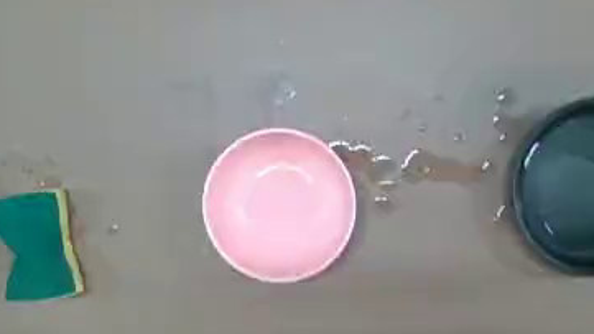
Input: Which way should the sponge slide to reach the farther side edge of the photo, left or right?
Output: right
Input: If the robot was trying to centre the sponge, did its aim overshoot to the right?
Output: yes
